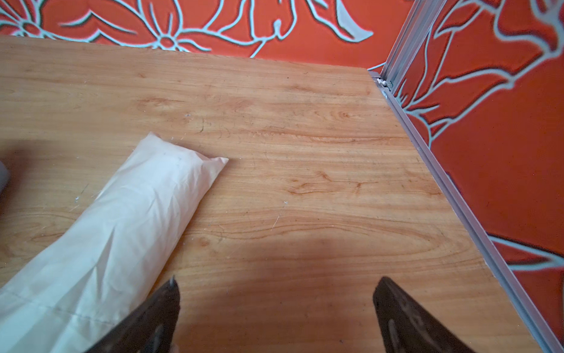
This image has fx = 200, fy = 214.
Next: depth of the spot at (x=252, y=100) minus depth of the cream sleeve at pixel (x=115, y=235).
Roughly 7.0in.
Next: depth of the spot at (x=412, y=220) minus depth of the spot at (x=86, y=274).
Roughly 4.0in.
Next: depth of the spot at (x=60, y=38) minus depth of the spot at (x=175, y=305).
Roughly 11.0in.
Next: depth of the spot at (x=320, y=109) minus depth of the spot at (x=236, y=258).
Roughly 5.6in.
What's the 3D distance the cream sleeve at pixel (x=115, y=235) to the spot at (x=252, y=100)?
Roughly 9.3in.
